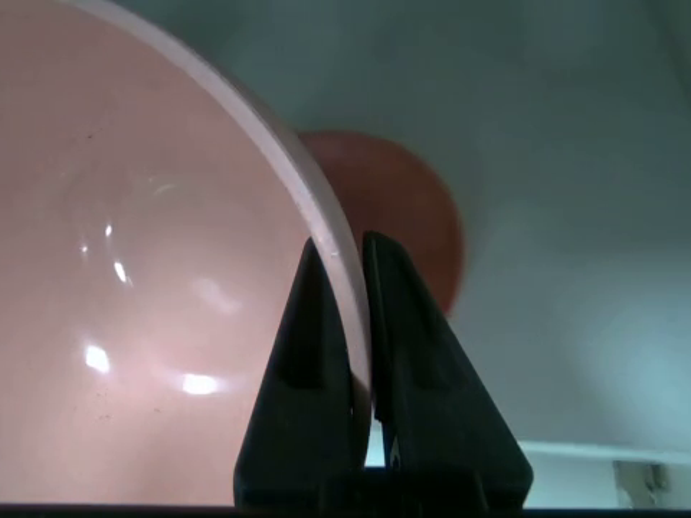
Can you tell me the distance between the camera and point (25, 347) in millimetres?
157

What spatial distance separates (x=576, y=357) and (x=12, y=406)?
213 mm

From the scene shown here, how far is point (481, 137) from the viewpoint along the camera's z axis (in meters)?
0.28

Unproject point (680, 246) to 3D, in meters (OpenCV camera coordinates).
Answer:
(0.149, -0.006, 0.217)

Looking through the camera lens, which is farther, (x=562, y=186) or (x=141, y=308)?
(x=562, y=186)

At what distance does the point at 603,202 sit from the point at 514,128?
0.07 metres

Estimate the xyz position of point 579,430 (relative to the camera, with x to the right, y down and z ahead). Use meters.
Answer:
(0.089, 0.066, 0.183)

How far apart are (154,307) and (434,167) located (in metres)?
0.18

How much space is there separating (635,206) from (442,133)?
4.40 inches

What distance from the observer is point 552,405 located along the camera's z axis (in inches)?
7.48

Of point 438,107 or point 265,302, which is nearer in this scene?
point 265,302

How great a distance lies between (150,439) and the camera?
0.517 ft

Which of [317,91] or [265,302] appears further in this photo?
[317,91]

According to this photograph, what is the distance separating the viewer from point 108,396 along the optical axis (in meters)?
0.16

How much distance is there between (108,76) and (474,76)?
0.25 metres

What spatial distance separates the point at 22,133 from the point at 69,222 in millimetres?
33

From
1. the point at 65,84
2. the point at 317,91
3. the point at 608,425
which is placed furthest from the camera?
the point at 317,91

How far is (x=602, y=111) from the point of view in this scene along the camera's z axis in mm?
270

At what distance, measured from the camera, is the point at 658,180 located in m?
0.24

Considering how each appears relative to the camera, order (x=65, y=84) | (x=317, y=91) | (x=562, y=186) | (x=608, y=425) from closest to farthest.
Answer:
(x=65, y=84)
(x=608, y=425)
(x=562, y=186)
(x=317, y=91)

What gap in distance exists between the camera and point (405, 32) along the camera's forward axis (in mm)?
355

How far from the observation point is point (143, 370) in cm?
16.6

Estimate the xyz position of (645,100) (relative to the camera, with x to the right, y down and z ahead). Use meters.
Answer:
(0.166, -0.088, 0.266)
